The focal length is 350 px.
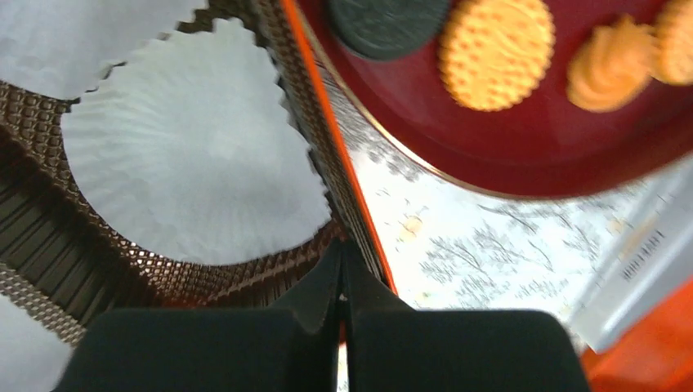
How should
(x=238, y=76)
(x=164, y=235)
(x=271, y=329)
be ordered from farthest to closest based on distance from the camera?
(x=164, y=235), (x=238, y=76), (x=271, y=329)

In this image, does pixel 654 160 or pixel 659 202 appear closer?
pixel 654 160

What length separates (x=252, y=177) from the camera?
0.15 metres

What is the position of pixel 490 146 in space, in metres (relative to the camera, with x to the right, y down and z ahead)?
(0.070, -0.026, 0.173)

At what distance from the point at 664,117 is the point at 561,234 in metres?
0.08

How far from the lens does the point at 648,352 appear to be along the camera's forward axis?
33.2cm

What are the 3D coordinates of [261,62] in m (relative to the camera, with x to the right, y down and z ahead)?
(-0.031, -0.049, 0.125)

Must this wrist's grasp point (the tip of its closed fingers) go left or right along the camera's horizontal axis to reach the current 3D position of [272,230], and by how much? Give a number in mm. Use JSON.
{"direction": "left", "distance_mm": 33}

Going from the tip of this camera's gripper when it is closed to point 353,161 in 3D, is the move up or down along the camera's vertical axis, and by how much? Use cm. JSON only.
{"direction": "up", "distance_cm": 3.7}

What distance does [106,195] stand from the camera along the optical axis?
140 millimetres

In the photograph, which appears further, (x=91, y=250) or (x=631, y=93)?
(x=631, y=93)

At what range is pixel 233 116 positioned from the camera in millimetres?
135

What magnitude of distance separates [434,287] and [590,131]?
12.2 cm

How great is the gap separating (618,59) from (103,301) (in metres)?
0.24

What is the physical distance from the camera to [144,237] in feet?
0.50

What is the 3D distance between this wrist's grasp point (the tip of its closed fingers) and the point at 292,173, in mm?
37

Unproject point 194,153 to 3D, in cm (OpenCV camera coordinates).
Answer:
(-6.2, -1.8, 14.0)

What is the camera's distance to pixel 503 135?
0.17m

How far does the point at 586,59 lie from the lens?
0.506 feet

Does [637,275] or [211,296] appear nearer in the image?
[211,296]

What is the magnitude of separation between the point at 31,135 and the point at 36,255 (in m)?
0.04

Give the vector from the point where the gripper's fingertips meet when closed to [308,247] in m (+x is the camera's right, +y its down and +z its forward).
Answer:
(-0.017, 0.004, 0.021)

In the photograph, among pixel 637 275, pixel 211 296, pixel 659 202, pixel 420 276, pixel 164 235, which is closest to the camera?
pixel 164 235

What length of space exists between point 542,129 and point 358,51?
0.11 meters

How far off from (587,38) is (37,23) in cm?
21.0

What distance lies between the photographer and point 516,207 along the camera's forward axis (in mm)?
204

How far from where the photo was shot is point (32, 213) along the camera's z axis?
124 millimetres
